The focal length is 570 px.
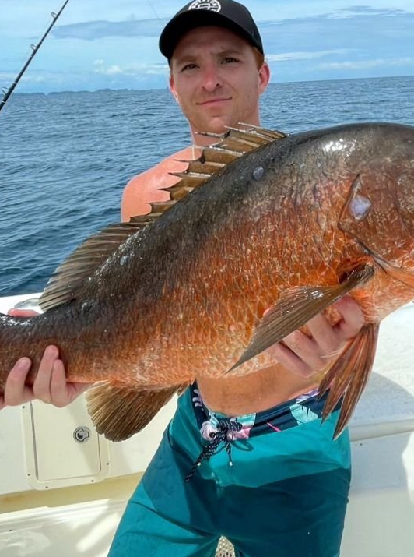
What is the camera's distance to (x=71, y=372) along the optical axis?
216 cm

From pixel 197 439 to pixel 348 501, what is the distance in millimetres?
704

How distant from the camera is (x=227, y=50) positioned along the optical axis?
296 cm

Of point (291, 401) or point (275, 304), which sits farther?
point (291, 401)

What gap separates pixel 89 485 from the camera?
3.81 metres

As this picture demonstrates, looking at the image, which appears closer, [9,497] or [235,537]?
[235,537]

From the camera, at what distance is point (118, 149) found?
25013 mm

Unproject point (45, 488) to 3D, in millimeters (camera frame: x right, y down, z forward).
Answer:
(-968, 1247, 3651)

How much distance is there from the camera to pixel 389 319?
13.2 ft

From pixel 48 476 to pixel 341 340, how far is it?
2.37 metres

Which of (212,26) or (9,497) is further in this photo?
(9,497)

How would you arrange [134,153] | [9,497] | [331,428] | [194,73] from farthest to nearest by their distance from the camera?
[134,153] → [9,497] → [194,73] → [331,428]

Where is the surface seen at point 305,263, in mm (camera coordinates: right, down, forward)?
(300, -48, 1731)

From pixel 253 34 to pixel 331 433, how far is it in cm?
205

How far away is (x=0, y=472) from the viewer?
353cm

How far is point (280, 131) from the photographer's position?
2020mm

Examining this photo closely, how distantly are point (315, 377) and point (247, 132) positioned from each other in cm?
105

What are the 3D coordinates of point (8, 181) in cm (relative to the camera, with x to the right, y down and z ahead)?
(-667, -329, 1922)

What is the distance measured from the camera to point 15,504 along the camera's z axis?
147 inches

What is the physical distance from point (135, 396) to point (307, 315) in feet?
3.02

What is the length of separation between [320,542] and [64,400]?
1123 millimetres

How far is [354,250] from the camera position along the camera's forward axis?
1700 millimetres

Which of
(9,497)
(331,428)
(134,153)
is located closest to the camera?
(331,428)
